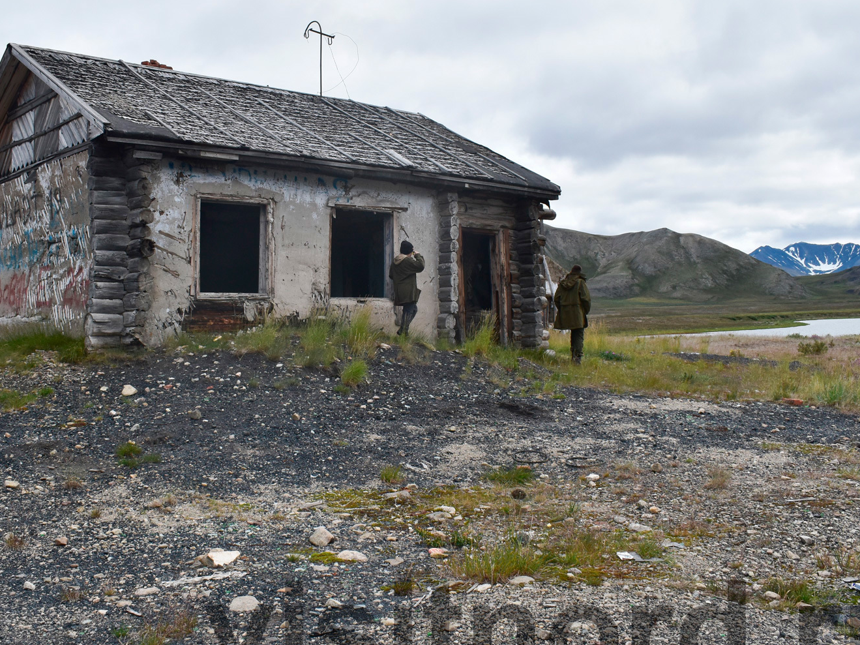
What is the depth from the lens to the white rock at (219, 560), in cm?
448.4
